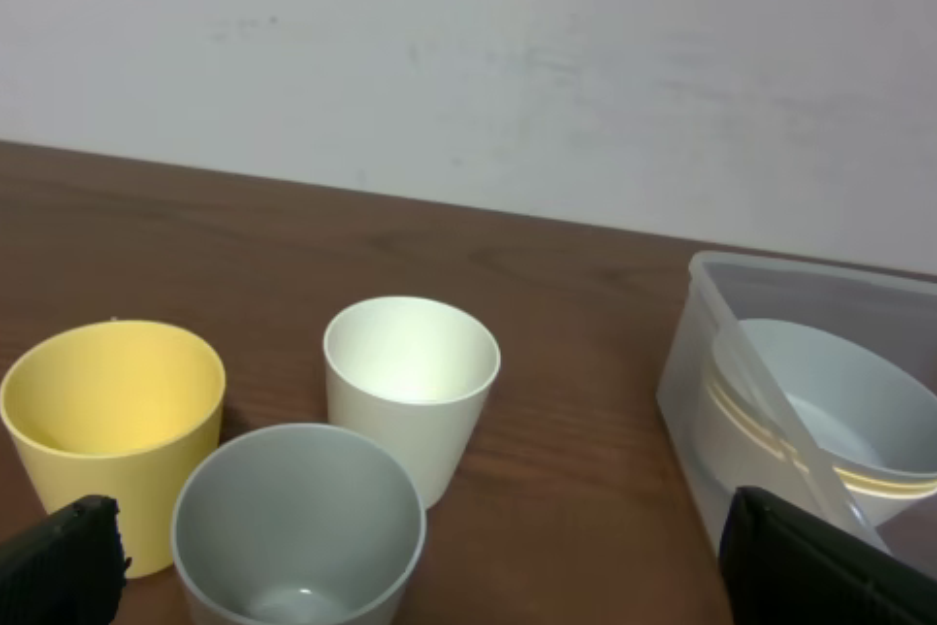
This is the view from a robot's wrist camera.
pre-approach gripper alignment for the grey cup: Left 42 millimeters, then down 115 millimeters
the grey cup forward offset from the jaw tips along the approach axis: 110 millimeters
